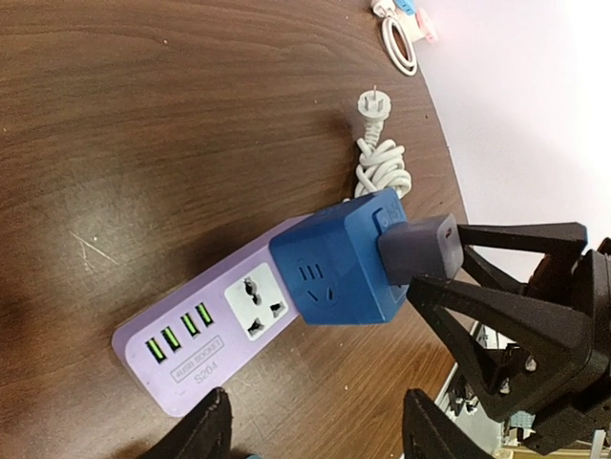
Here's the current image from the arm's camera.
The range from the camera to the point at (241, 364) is sixteen centimetres.
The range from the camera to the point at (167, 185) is eighteen centimetres.
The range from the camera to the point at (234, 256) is eighteen centimetres.
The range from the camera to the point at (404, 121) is forty-two centimetres.
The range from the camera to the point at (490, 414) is twelve centimetres.
